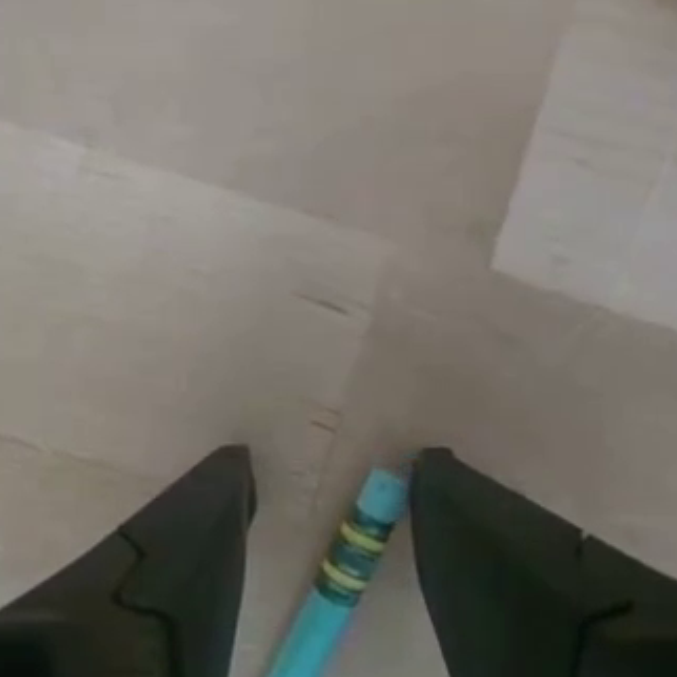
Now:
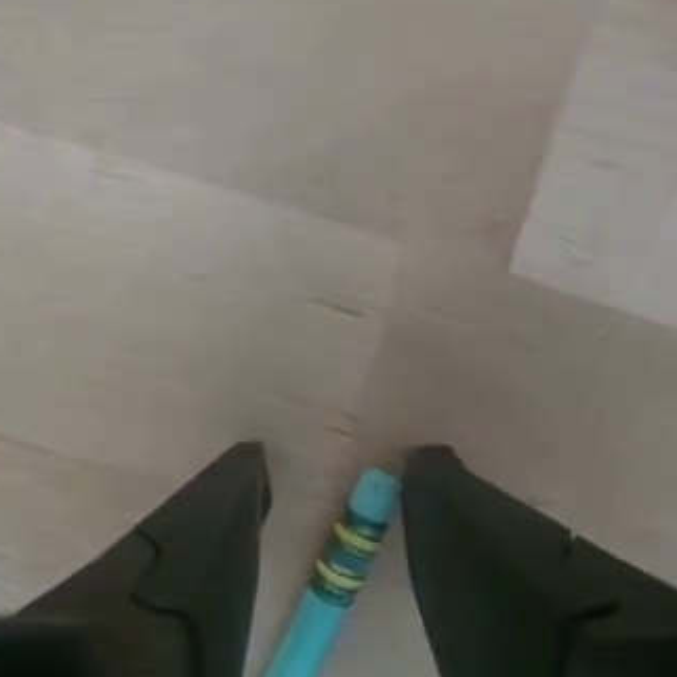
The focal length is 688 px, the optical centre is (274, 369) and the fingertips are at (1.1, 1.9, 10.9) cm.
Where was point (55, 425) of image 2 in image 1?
[45, 424]
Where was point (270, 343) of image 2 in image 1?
[259, 342]
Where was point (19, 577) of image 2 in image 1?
[5, 575]
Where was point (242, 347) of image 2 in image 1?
[232, 347]
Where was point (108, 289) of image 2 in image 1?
[99, 293]
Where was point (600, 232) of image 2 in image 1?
[581, 228]
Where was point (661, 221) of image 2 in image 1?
[640, 220]
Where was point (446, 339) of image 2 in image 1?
[433, 336]
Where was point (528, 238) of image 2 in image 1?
[510, 235]
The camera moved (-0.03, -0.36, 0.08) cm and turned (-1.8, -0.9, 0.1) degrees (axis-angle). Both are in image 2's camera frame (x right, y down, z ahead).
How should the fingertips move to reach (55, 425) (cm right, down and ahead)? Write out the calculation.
In image 1: (45, 424)
Lens distortion: small
With the camera's turn undone = (45, 424) rotated by (1.8, 0.9, -0.1) degrees = (57, 402)
Shift in y = 402 − 425 = -23 px
Pixels from centre = 402 − 369 = 33 px
Depth = (focal length × move down − pixels from centre × move ahead) ÷ shift = (688 × (-0.36) − 33 × 0.08) ÷ (-23) = (-247.68 − 2.64) ÷ (-23) = -250.32 ÷ (-23) = 10.9 cm
Right of the camera = (x − centre x) × depth ÷ focal length = (55 − 274) × 10.9 ÷ 688 = -3.5 cm
Down from the camera = (y − centre y) × depth ÷ focal length = (425 − 369) × 10.9 ÷ 688 = 0.9 cm
Offset = (right, down, depth) − fingertips = (-3.5, 0.9, 10.9) − (1.1, 1.9, 10.9) = (-4.6, -1.0, 0.0) cm
Between the fingers? maybe
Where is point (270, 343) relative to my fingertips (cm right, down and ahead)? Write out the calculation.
In image 1: (259, 342)
Lens distortion: small
With the camera's turn undone = (259, 342) rotated by (1.8, 0.9, -0.1) degrees = (270, 320)
Shift in y = 320 − 343 = -23 px
Pixels from centre = 320 − 369 = -49 px
Depth = (focal length × move down − pixels from centre × move ahead) ÷ shift = (688 × (-0.36) − (-49) × 0.08) ÷ (-23) = (-247.68 − (-3.92)) ÷ (-23) = -243.76 ÷ (-23) = 10.6 cm
Right of the camera = (x − centre x) × depth ÷ focal length = (270 − 274) × 10.6 ÷ 688 = -0.1 cm
Down from the camera = (y − centre y) × depth ÷ focal length = (343 − 369) × 10.6 ÷ 688 = -0.4 cm
Offset = (right, down, depth) − fingertips = (-0.1, -0.4, 10.6) − (1.1, 1.9, 10.9) = (-1.2, -2.3, -0.3) cm
Between the fingers? no
